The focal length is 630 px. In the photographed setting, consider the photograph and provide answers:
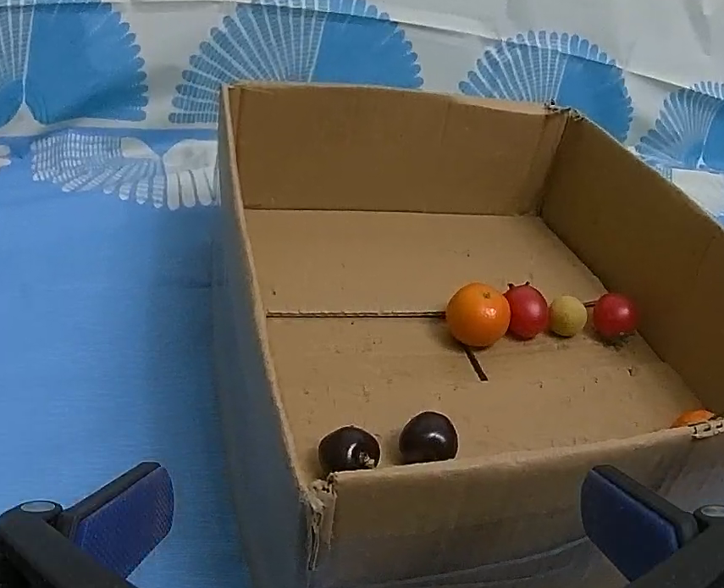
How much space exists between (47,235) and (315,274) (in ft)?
0.74

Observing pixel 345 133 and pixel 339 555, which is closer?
pixel 339 555

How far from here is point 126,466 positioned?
30.7 cm

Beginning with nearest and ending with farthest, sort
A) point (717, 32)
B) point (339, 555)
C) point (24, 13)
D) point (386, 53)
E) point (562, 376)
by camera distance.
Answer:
point (339, 555), point (562, 376), point (24, 13), point (386, 53), point (717, 32)

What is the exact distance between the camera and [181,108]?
0.61 meters

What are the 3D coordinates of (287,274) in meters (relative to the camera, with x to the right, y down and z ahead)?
(-0.050, -0.013, 0.418)

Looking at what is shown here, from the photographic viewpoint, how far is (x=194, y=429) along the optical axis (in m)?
0.34

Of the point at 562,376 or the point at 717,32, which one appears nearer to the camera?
the point at 562,376

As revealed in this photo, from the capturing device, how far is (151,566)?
0.26m

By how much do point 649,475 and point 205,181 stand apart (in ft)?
1.52

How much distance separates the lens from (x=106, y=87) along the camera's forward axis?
0.58m

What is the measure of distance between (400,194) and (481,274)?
101 millimetres

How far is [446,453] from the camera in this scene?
0.29 meters

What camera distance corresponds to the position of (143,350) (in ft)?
1.25

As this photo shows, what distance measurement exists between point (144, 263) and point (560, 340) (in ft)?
0.99

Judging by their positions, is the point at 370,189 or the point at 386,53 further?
the point at 386,53

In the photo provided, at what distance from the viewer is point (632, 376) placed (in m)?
0.38

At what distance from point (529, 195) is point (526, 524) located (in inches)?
15.25

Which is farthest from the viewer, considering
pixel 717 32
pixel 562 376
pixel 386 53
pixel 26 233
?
pixel 717 32

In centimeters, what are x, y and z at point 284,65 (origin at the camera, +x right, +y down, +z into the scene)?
(-8.1, -23.8, 62.5)

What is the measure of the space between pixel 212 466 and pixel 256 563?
88 millimetres

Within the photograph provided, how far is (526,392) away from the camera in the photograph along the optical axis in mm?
358

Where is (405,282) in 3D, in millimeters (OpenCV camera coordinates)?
(29, -8, 431)
